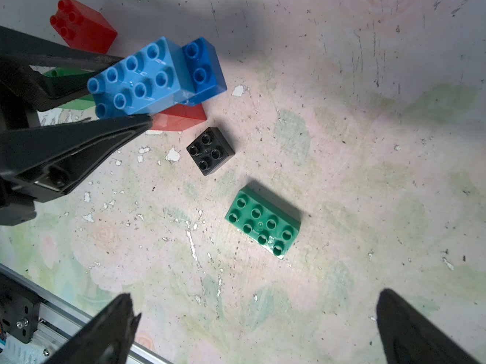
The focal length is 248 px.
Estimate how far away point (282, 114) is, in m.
0.232
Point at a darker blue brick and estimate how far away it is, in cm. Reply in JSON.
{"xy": [203, 72], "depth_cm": 16.0}
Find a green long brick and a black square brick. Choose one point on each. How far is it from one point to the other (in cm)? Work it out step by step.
Green long brick: at (261, 228), depth ~ 22.7 cm
Black square brick: at (209, 150), depth ~ 23.4 cm
Offset in the image plane ~ 8.3 cm
Depth offset = 23.4 - 22.7 = 0.7 cm
Distance = sqrt(offset in the image plane**2 + depth offset**2) = sqrt(8.3**2 + 0.7**2) = 8.3 cm
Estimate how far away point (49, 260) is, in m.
0.332
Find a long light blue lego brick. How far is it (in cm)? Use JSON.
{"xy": [138, 82], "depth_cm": 14.8}
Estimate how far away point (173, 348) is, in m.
0.291
